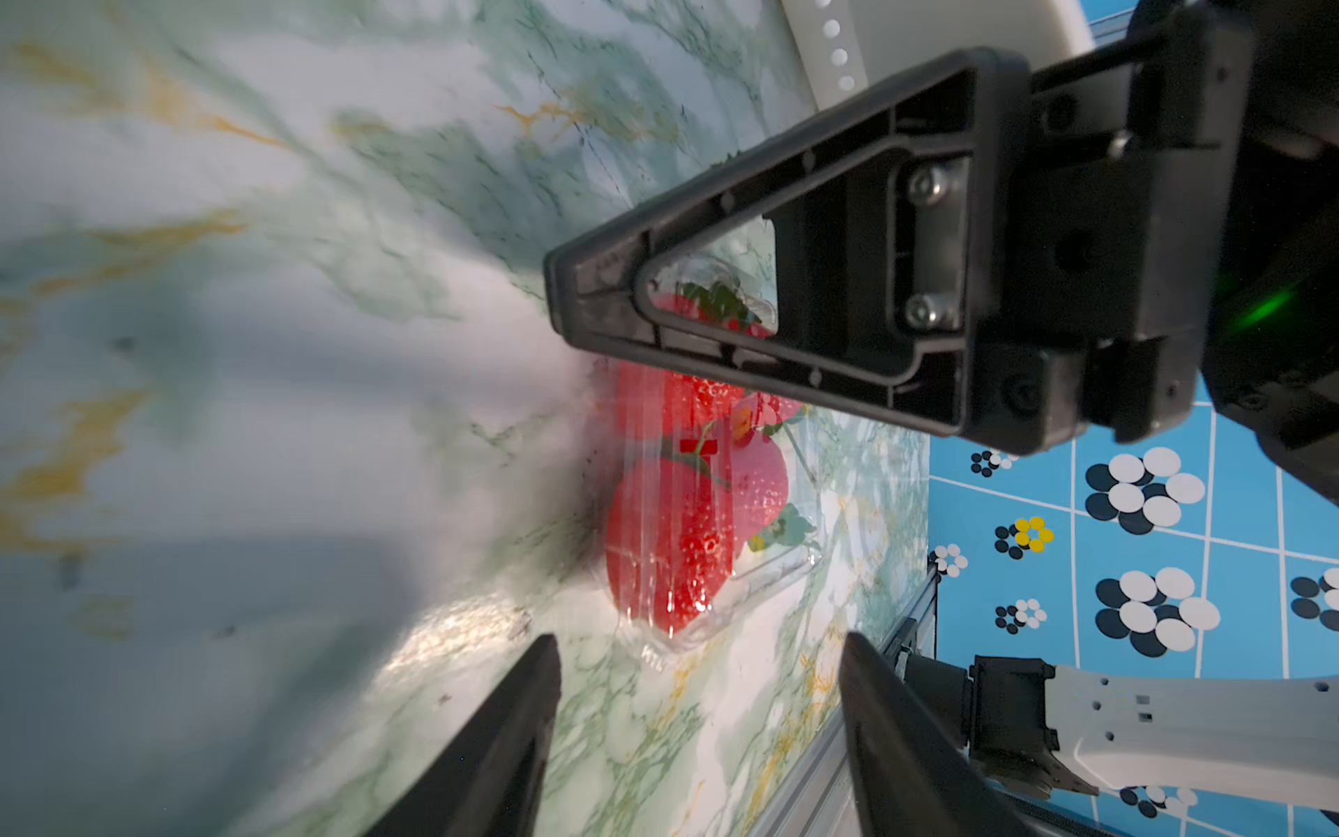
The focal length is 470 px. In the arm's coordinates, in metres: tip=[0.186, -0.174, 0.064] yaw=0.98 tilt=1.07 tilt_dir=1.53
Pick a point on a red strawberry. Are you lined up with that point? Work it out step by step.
Red strawberry: pixel (671, 545)
Going straight down, the gripper lands at: (527, 601)
Error right in the image ≈ 0.023 m
Error up in the image ≈ 0.013 m
Image right, in the arm's axes = (cos(yaw), sin(yaw)) = (cos(0.98), sin(0.98)) = (0.557, 0.830)
Image up, in the arm's axes = (-sin(yaw), cos(yaw)) = (-0.830, 0.557)
Move = error right × image right + error up × image up = 0.023 × (0.557, 0.830) + 0.013 × (-0.830, 0.557) = (0.002, 0.026) m
New position = tip + move = (0.186, -0.174) + (0.002, 0.026) = (0.188, -0.148) m
Distance to move = √(0.002² + 0.026²) = 0.026 m
Lined up (within 0.02 m)? 0.026 ≥ 0.02, so no
